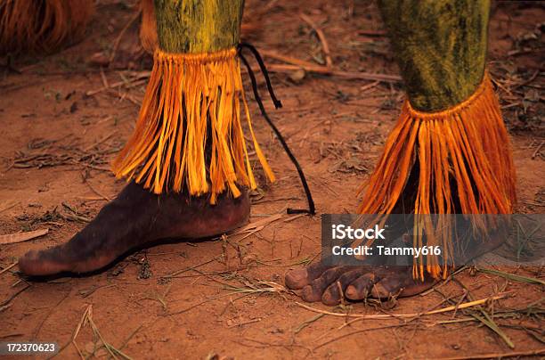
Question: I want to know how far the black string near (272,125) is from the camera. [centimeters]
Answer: approx. 107.6 cm

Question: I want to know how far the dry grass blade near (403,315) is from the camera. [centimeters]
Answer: approx. 96.2 cm

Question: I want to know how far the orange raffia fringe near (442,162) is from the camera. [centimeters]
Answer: approx. 94.5 cm

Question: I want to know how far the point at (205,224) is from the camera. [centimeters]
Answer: approx. 108.5 cm

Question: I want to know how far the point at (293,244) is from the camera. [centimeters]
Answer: approx. 109.3 cm

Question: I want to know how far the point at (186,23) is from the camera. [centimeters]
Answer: approx. 100.1 cm

